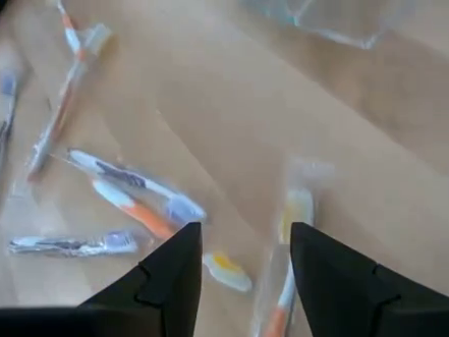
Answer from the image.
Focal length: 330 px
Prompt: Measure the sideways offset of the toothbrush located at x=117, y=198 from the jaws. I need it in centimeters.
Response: It's 9.6 cm to the left.

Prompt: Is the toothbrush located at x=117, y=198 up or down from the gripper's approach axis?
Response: Move the gripper down.

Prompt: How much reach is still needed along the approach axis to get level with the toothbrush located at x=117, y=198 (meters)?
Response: Approx. 0.156 m.

